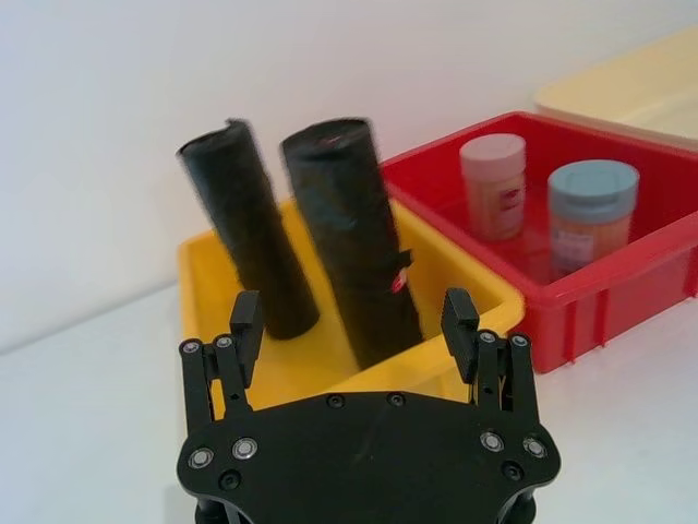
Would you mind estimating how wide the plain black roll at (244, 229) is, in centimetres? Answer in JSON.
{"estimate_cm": 4.2}

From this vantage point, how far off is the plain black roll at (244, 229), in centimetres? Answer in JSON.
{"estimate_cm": 27.6}

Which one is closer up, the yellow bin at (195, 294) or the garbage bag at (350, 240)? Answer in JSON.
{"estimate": "garbage bag"}

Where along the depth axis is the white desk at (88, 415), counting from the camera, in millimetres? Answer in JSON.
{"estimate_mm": 321}

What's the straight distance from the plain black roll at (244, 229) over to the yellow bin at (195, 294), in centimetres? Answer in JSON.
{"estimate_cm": 7.9}

